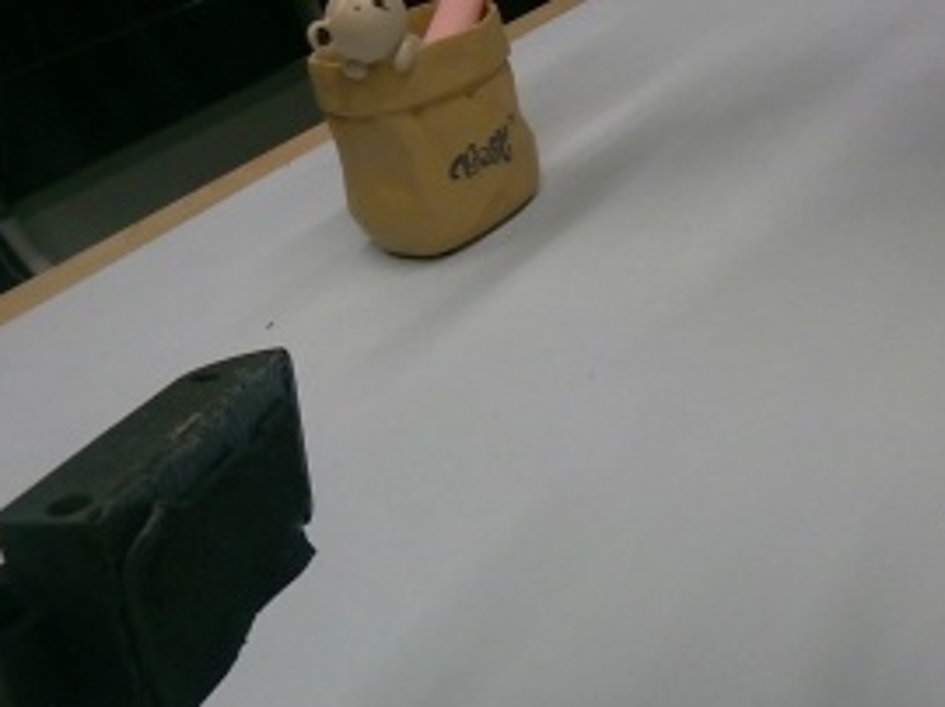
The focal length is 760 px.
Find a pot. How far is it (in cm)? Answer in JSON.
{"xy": [428, 145], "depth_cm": 28.6}
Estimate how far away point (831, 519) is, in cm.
18.1
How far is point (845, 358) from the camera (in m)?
0.22
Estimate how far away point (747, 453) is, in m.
0.20
